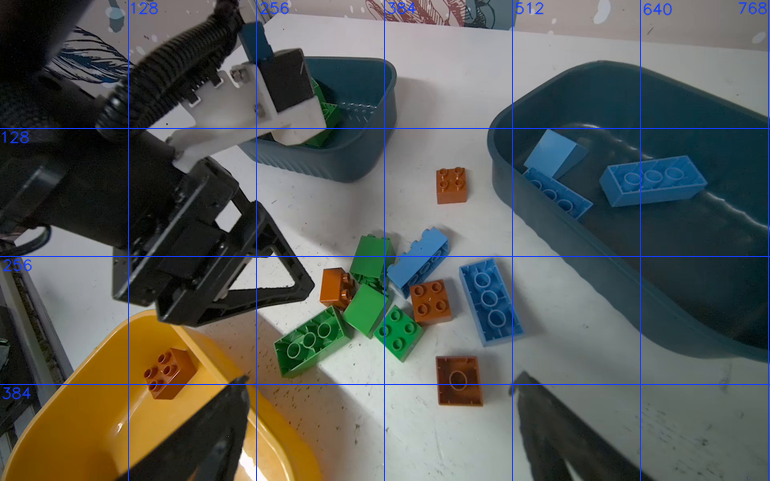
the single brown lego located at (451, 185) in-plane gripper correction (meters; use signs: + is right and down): +0.077, +0.000
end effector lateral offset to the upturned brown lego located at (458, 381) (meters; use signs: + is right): +0.060
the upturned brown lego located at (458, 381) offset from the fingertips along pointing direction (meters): 0.078
